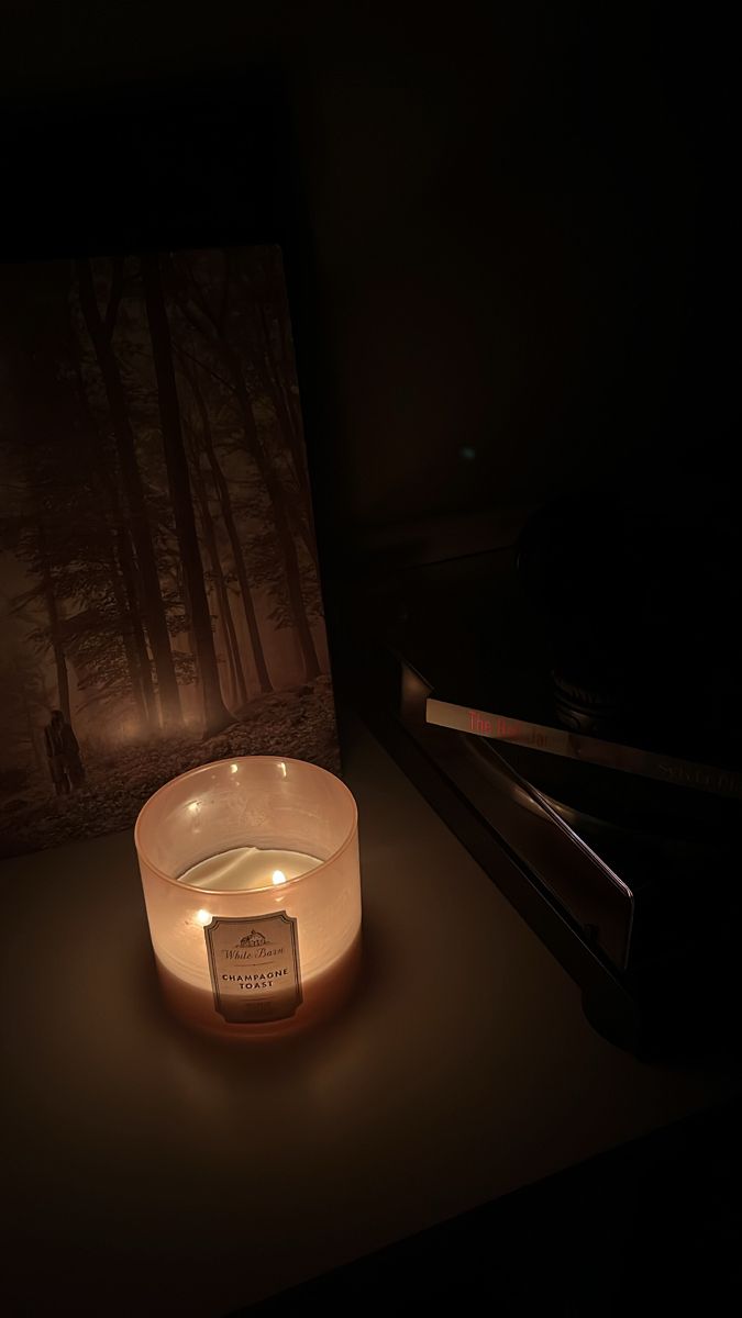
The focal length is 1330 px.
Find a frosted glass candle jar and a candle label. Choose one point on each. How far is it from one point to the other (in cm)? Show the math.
Frosted glass candle jar: at (254, 892), depth ≈ 57.2 cm
Candle label: at (254, 968), depth ≈ 58.2 cm
Gap across the image ≈ 3.5 cm
Depth gap = 58.2 − 57.2 = 1.0 cm
Distance = √(gap across the image² + depth gap²) = √(3.5² + 1.0²) = 3.6 cm
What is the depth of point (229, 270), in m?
0.652
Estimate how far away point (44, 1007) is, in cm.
62.6
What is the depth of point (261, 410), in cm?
68.0
